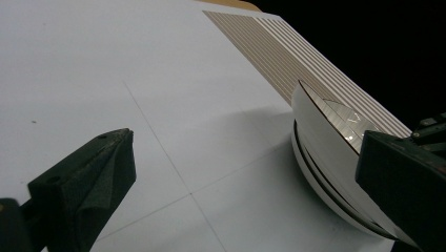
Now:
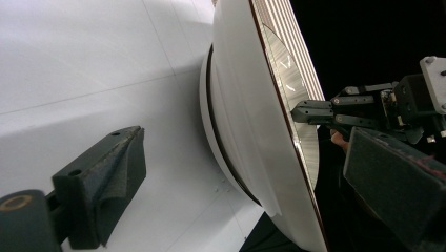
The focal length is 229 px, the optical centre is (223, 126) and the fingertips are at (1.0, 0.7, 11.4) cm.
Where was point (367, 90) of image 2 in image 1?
[444, 117]
